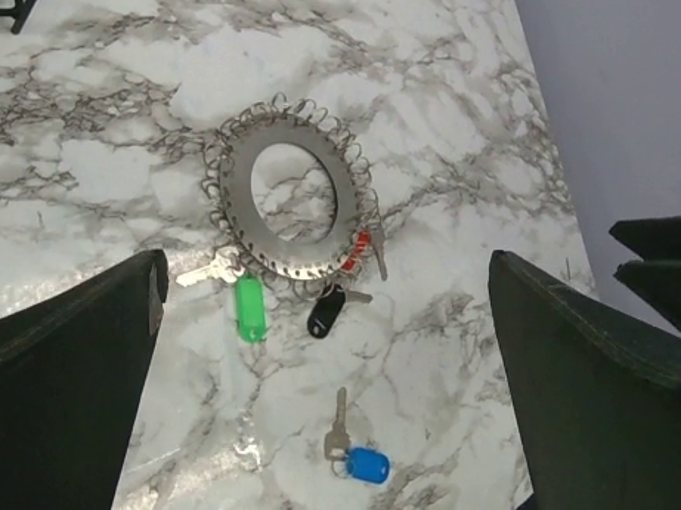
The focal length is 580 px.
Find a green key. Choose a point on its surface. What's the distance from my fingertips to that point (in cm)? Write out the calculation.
Where the fingertips would meet: pixel (324, 264), depth ≈ 14.9 cm
Green key: pixel (248, 291), depth ≈ 41.3 cm
Forward = object depth − fingertip depth = 41.3 − 14.9 = 26.4 cm
Right of the fingertips ≈ -6.5 cm
Down from the fingertips ≈ 5.3 cm
Distance = √(forward² + right² + down²) = √(26.4² + (-6.5)² + 5.3²) = 27.7 cm
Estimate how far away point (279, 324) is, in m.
0.429
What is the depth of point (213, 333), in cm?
39.0
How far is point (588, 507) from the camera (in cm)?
9.0
